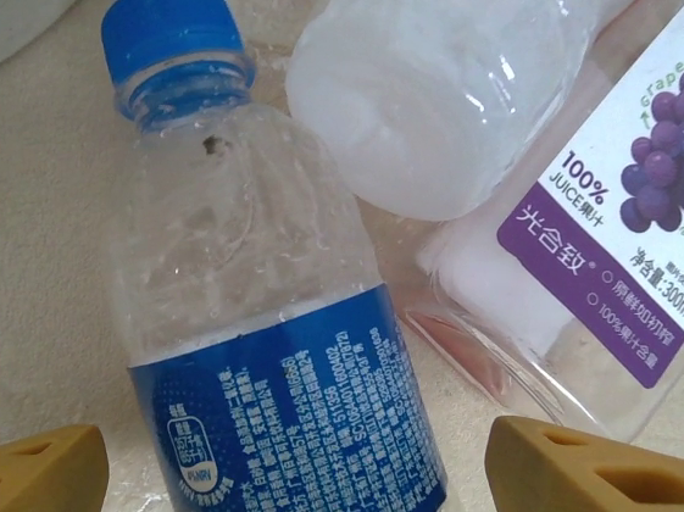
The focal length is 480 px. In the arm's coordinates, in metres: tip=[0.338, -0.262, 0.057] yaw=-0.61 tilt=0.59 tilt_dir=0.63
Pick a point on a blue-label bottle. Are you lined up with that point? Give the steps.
Blue-label bottle: pixel (270, 380)
Where the gripper would land: (293, 440)
Error right in the image: about -0.007 m
Error up in the image: about 0.013 m
Image right, in the arm's axes = (cos(yaw), sin(yaw)) = (cos(-0.61), sin(-0.61)) = (0.820, -0.573)
Image up, in the arm's axes = (-sin(yaw), cos(yaw)) = (0.573, 0.820)
Move = error right * image right + error up * image up = -0.007 * (0.820, -0.573) + 0.013 * (0.573, 0.820) = (0.002, 0.015) m
Goal = tip + move = (0.338, -0.262) + (0.002, 0.015) = (0.340, -0.247) m
Length of the move = sqrt(0.002^2 + 0.015^2) = 0.015 m
Lined up (within 0.02 m)? 0.015 < 0.02, so yes
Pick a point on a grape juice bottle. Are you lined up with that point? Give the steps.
Grape juice bottle: pixel (587, 246)
Where the gripper would land: (293, 440)
Error right in the image: about 0.066 m
Error up in the image: about 0.040 m
Image right, in the arm's axes = (cos(yaw), sin(yaw)) = (cos(-0.61), sin(-0.61)) = (0.820, -0.573)
Image up, in the arm's axes = (-sin(yaw), cos(yaw)) = (0.573, 0.820)
Move = error right * image right + error up * image up = 0.066 * (0.820, -0.573) + 0.040 * (0.573, 0.820) = (0.077, -0.005) m
Goal = tip + move = (0.338, -0.262) + (0.077, -0.005) = (0.415, -0.267) m
Length of the move = sqrt(0.077^2 + (-0.005)^2) = 0.077 m
Lined up (within 0.02 m)? 0.077 >= 0.02, so no
